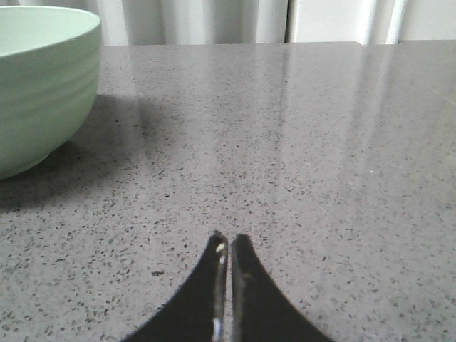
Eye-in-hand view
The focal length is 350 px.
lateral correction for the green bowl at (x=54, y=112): left
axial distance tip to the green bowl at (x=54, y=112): 12.3 cm
